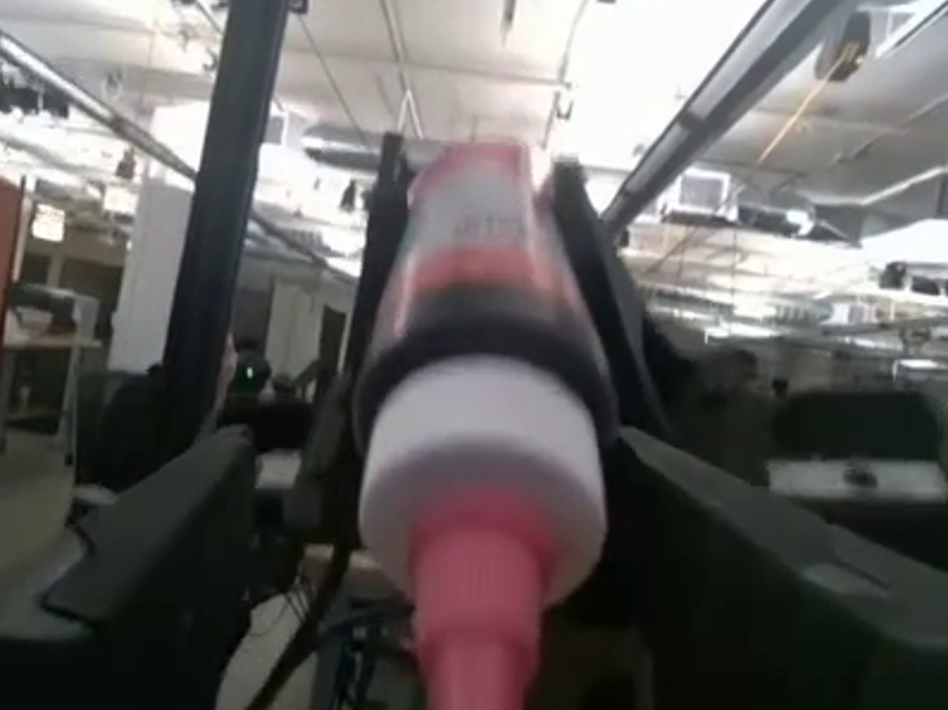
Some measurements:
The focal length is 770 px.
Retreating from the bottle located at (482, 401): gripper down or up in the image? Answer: down
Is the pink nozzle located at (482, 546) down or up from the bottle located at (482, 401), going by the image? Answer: down
